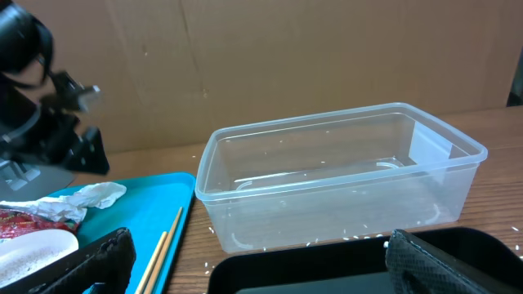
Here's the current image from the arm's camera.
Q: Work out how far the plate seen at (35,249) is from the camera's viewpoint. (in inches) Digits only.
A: 14.1
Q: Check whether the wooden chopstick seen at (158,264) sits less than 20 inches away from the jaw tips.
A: yes
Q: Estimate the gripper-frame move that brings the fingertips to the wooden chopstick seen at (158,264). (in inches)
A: left by 4.8, down by 7.6, forward by 6.2
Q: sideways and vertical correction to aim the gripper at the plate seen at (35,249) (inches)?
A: left by 12.1, down by 8.1
